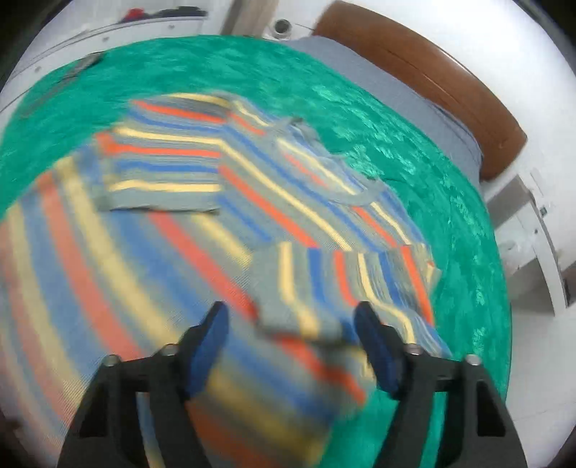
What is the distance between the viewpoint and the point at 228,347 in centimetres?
12.6

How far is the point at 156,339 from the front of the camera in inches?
4.40

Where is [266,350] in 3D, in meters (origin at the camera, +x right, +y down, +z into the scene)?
(-0.016, 0.066, 0.131)

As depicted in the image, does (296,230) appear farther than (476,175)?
No

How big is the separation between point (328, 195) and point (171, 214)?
160 mm

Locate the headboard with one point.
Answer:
(432, 72)

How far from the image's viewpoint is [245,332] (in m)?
0.133

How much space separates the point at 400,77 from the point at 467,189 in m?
1.048

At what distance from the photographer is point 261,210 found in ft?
0.630

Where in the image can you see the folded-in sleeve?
(324, 284)

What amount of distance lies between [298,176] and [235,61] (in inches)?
18.78

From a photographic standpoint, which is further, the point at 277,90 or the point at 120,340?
the point at 277,90

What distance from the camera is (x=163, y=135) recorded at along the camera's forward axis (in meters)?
0.190

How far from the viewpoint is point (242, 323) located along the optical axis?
0.136 metres

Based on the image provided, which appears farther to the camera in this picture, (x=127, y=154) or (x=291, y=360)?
(x=127, y=154)

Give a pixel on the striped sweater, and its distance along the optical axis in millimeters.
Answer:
(126, 270), 123 millimeters

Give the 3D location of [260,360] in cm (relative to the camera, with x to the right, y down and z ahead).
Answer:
(-2.0, 7.1, 12.6)

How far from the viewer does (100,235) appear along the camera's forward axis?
0.124 metres

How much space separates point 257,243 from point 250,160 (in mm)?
103

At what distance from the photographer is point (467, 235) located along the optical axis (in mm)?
366
